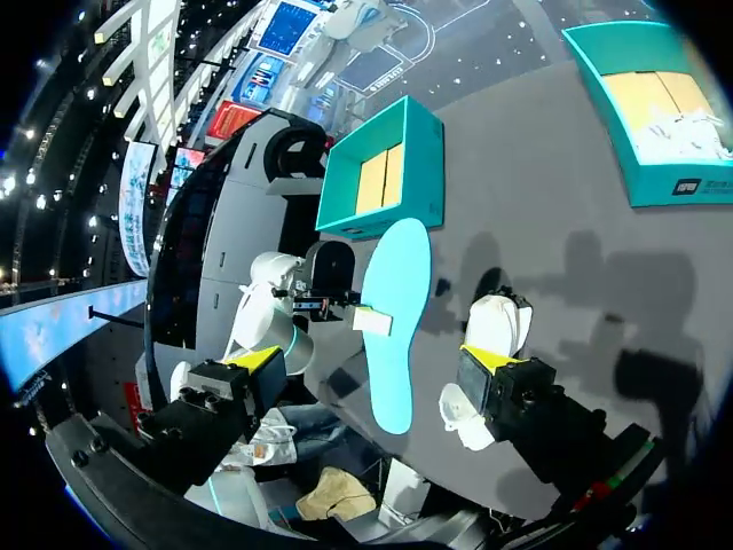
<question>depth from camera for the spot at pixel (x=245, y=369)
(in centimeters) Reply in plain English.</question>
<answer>The range from the camera to the spot at pixel (x=245, y=369) is 7.2 centimeters.</answer>
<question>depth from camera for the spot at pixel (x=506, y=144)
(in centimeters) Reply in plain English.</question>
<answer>The range from the camera to the spot at pixel (x=506, y=144) is 41.1 centimeters.</answer>
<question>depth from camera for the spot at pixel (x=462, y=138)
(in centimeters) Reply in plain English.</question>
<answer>The range from the camera to the spot at pixel (x=462, y=138) is 50.6 centimeters.</answer>
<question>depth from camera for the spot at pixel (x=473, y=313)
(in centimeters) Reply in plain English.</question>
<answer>The range from the camera to the spot at pixel (x=473, y=313) is 32.6 centimeters.</answer>
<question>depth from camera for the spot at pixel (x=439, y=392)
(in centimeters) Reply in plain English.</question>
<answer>The range from the camera to the spot at pixel (x=439, y=392) is 45.6 centimeters.</answer>
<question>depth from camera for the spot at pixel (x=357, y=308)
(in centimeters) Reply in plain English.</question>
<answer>The range from the camera to the spot at pixel (x=357, y=308) is 26.1 centimeters.</answer>
